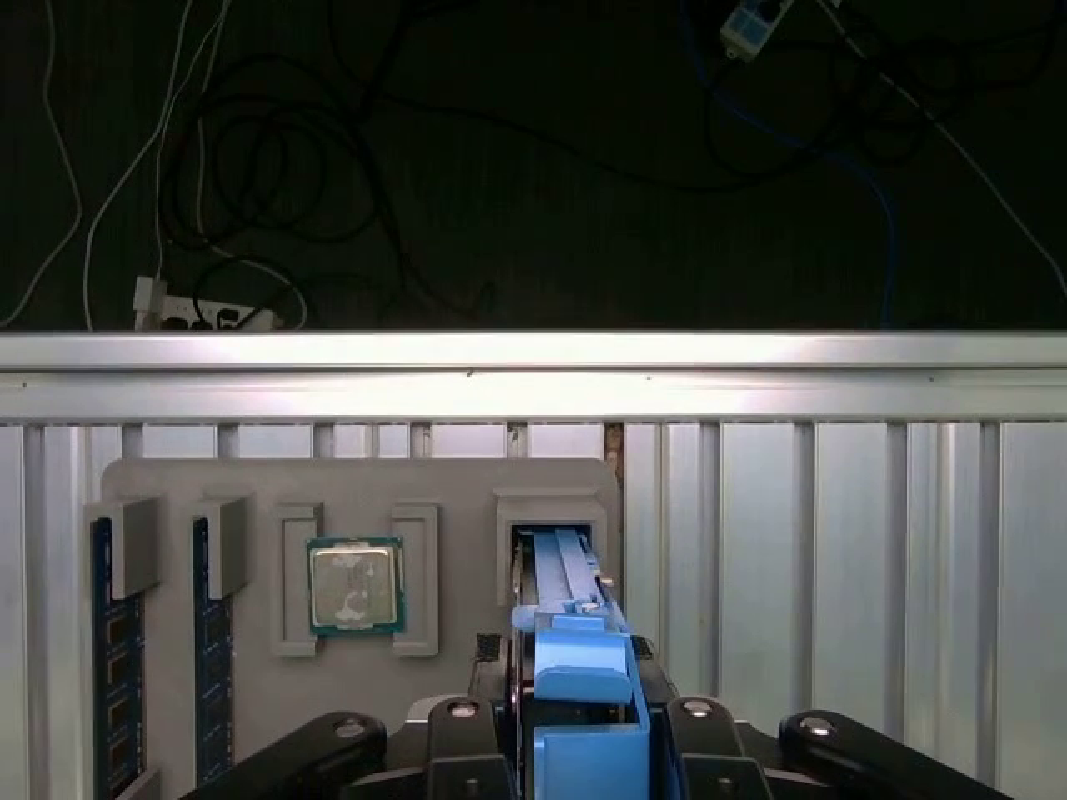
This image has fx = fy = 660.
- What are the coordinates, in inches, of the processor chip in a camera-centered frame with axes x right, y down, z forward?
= (-2.7, 2.6, 9.9)
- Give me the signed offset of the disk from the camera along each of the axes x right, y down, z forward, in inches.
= (0.4, 1.8, 7.3)
